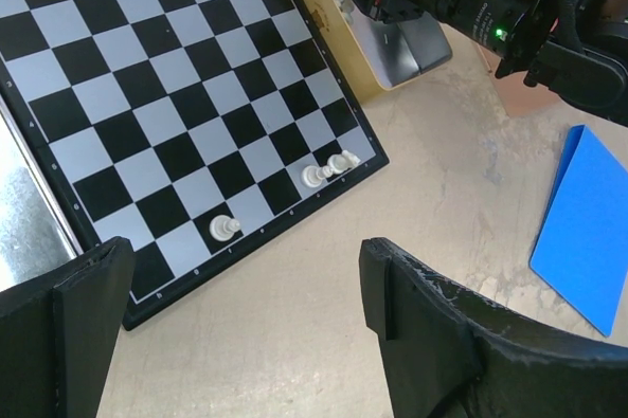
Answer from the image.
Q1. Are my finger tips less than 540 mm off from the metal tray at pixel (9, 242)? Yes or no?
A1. Yes

